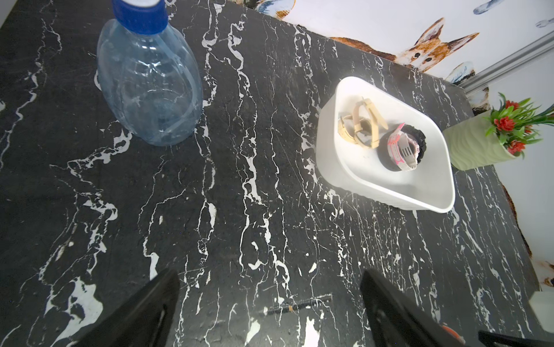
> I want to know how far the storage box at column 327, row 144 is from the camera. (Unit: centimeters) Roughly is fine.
~27 cm
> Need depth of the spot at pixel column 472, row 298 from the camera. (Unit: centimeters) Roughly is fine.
~35 cm
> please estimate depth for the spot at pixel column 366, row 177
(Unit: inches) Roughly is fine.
~13 in
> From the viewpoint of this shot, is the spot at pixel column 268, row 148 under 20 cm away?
nope
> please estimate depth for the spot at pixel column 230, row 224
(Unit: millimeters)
~234 mm
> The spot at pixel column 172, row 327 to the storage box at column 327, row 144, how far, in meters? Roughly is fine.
~0.26 m
